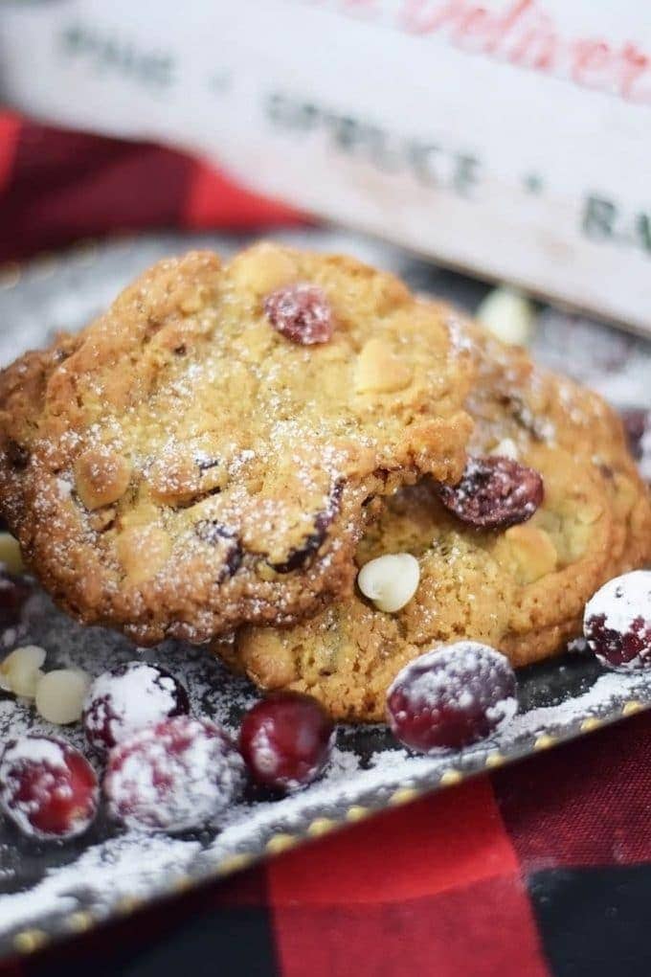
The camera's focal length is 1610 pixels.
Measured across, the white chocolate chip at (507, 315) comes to 1 centimeter.
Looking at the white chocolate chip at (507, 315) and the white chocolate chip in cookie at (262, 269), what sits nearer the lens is the white chocolate chip in cookie.
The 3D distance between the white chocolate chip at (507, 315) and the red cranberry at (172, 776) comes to 13 centimeters.
